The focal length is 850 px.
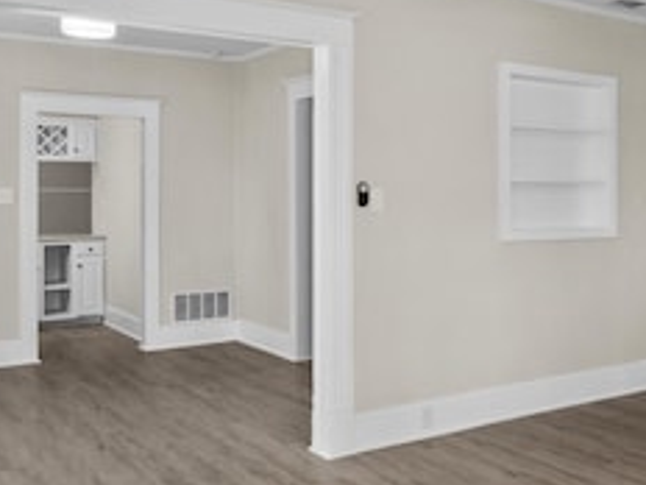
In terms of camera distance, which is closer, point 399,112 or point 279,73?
point 399,112

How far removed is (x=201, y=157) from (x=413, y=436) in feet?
12.9

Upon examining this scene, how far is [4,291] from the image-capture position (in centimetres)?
727

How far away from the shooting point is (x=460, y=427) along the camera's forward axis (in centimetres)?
492

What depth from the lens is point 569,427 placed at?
4.88 metres

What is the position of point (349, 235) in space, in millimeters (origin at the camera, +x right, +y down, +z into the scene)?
(166, -43, 4551)

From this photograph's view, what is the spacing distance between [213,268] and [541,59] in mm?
3861

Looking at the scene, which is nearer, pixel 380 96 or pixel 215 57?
pixel 380 96

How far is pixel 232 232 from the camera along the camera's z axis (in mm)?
8033

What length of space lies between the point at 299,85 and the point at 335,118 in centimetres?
247

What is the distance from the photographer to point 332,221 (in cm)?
453

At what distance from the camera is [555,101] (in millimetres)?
5506

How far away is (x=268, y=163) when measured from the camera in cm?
743

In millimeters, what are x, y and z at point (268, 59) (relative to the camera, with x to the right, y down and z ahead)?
(-417, -1568, 7397)

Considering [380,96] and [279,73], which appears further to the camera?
[279,73]

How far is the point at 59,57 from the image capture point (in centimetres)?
738

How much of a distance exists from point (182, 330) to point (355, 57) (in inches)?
156

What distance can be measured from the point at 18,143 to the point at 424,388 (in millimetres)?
4127

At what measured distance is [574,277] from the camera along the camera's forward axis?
17.7 ft

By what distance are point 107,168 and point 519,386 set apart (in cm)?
616

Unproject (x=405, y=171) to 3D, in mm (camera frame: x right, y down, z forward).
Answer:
(478, -400, 4723)
